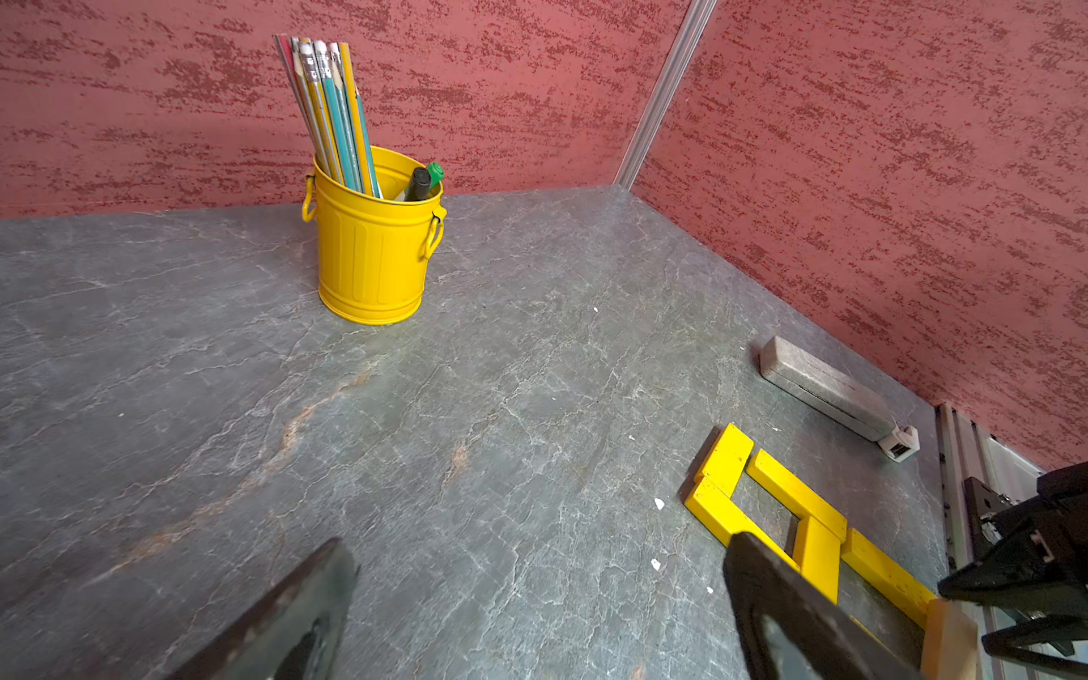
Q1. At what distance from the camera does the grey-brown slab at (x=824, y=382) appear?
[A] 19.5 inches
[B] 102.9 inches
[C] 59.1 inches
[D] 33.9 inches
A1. A

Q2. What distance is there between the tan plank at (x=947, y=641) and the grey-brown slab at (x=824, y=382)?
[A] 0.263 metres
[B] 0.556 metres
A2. A

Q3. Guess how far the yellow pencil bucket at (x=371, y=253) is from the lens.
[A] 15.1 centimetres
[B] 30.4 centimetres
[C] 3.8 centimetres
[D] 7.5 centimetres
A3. B

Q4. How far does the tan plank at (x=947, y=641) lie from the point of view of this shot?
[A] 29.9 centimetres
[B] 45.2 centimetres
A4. A

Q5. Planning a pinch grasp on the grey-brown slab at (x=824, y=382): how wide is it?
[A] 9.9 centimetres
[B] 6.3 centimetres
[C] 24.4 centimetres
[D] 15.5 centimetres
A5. B

